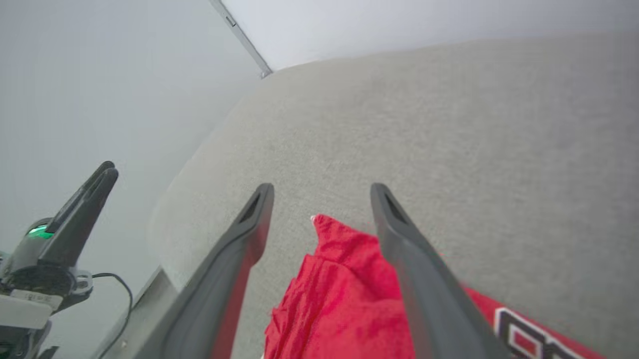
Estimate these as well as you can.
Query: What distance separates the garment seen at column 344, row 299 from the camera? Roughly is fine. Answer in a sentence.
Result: The estimated depth of the garment seen at column 344, row 299 from the camera is 181 mm.
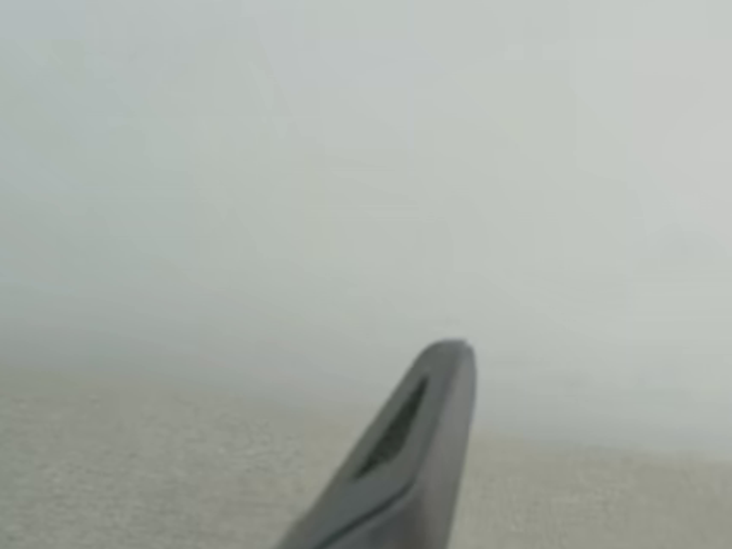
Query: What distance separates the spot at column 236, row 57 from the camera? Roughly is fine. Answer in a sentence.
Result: The estimated depth of the spot at column 236, row 57 from the camera is 588 mm.
